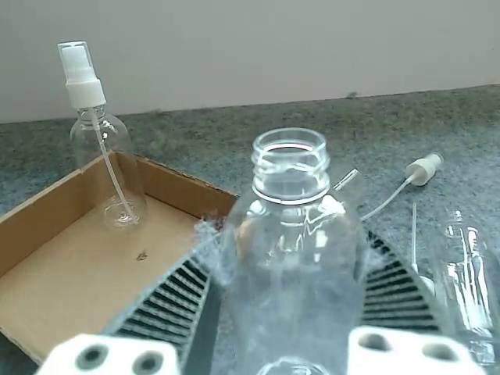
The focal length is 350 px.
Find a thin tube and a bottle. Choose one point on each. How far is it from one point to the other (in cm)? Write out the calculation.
Thin tube: pixel (92, 113), depth ≈ 24.2 cm
Bottle: pixel (99, 137), depth ≈ 25.1 cm
Gap across the image ≈ 1.5 cm
Depth gap = 25.1 − 24.2 = 0.9 cm
Distance = √(gap across the image² + depth gap²) = √(1.5² + 0.9²) = 1.7 cm
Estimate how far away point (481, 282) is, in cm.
26.1
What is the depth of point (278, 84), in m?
0.463
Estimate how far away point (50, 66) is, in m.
0.408
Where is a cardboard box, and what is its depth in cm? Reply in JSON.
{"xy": [72, 273], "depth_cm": 26.5}
